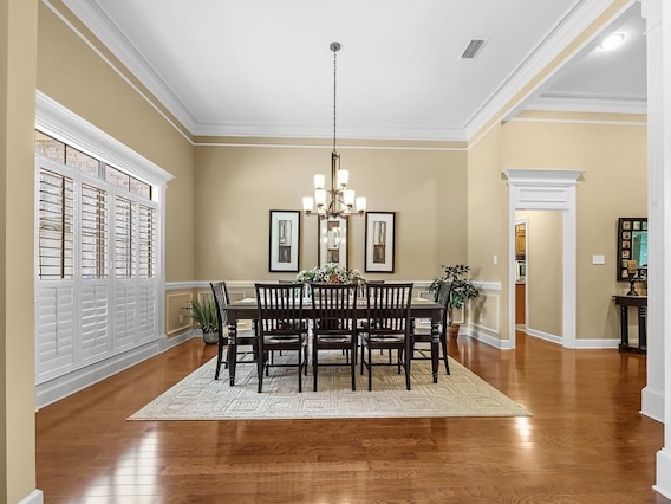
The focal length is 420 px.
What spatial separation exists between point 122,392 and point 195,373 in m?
0.76

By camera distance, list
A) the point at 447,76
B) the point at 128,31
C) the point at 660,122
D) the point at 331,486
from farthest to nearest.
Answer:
1. the point at 447,76
2. the point at 128,31
3. the point at 660,122
4. the point at 331,486

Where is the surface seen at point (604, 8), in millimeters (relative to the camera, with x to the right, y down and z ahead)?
(2153, -1944, 3376)

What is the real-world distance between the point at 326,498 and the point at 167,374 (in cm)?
280

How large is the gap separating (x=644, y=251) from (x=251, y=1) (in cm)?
559

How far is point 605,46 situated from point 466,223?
10.4 ft

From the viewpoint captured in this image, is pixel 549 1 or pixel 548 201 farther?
pixel 548 201

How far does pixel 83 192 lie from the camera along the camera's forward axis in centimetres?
375

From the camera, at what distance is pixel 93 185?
12.9ft

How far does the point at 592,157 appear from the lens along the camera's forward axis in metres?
5.76

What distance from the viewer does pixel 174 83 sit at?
5.15 meters

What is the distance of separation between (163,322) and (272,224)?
2.18 meters

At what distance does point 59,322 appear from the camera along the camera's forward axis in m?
3.38

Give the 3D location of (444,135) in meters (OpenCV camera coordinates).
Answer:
(1.75, -1.87, 6.78)

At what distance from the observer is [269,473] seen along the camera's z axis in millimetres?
2165

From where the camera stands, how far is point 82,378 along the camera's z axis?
3.68m

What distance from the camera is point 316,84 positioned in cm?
512

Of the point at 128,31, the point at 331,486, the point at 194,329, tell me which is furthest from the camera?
the point at 194,329

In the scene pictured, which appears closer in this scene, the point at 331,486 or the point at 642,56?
the point at 331,486

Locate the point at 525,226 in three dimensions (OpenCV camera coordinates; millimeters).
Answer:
(3351, -449, 7460)

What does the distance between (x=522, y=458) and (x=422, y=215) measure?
4.78 m

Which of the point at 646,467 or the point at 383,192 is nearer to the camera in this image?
the point at 646,467

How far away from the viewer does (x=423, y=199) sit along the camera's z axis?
6.79 metres
